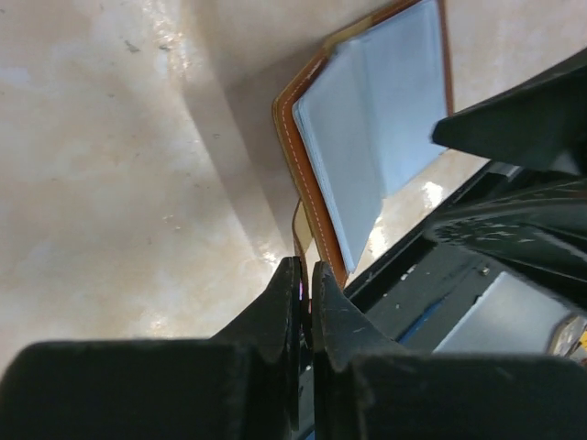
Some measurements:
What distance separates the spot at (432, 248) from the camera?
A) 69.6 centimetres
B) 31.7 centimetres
B
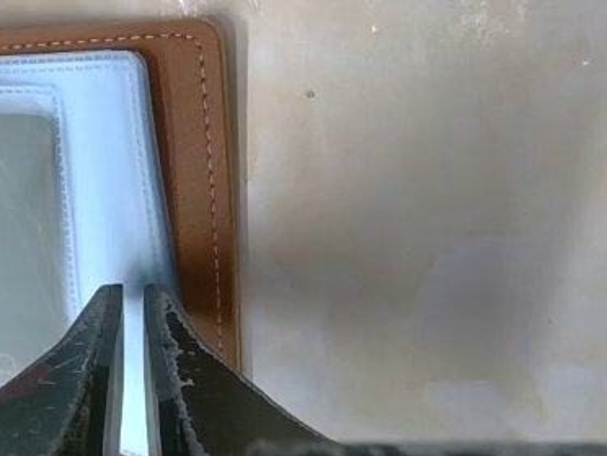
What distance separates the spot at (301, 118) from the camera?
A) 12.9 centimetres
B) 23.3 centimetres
A
